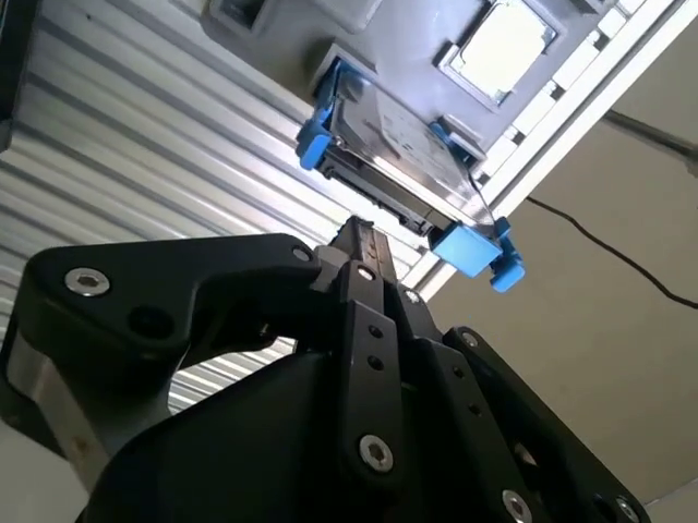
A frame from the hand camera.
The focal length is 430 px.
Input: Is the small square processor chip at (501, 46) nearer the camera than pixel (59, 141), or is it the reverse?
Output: I'd say the small square processor chip at (501, 46).
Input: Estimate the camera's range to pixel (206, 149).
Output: That's 33.1 cm.
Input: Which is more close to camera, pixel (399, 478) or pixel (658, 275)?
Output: Pixel (399, 478), it seems.
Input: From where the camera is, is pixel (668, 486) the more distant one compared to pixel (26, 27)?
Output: yes
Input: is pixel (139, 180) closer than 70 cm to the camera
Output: yes
